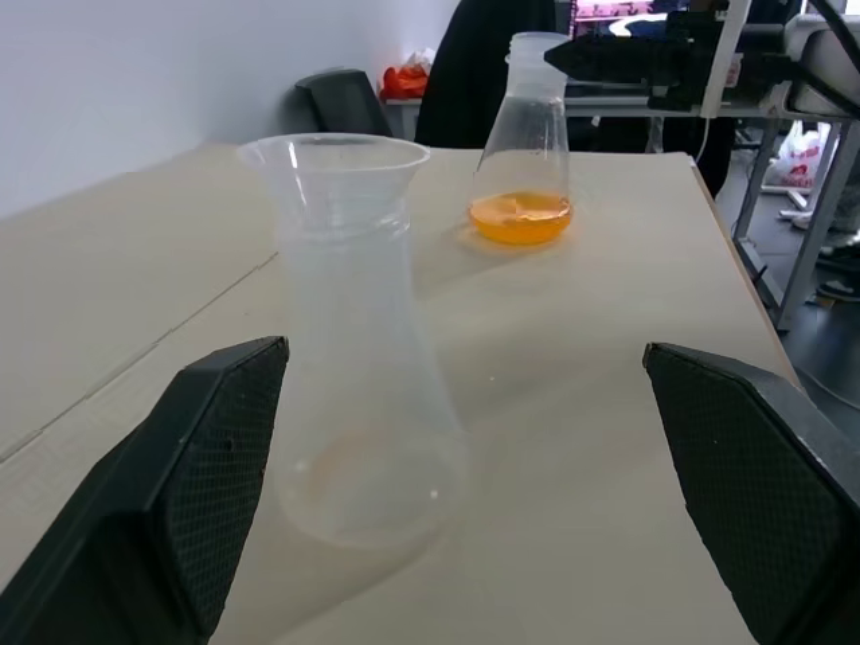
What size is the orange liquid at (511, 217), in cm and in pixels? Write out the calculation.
Physical size ≈ 8.6 cm
Edge pixels: (470, 217), (570, 217)
Apparent size = 570 - 470 = 100 px
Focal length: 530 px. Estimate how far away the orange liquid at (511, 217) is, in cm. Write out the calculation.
Depth = focal length × physical size / apparent size = 530 × 8.6 / 100 = 45.6 cm
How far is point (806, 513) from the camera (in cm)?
6.0
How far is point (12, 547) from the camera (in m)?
0.22
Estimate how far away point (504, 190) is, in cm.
43.8
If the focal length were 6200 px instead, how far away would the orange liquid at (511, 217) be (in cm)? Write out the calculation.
Depth = focal length × physical size / apparent size = 6200 × 8.6 / 100 = 533.2 cm
